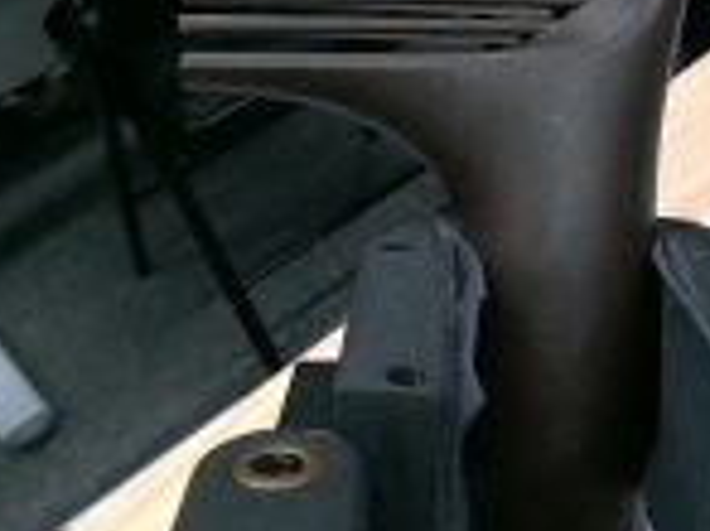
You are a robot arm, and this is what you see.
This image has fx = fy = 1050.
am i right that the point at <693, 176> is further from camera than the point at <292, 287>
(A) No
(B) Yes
A
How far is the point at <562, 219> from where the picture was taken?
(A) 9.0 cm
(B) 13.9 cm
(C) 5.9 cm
A
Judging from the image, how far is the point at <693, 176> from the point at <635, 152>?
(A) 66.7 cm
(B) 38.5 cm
B
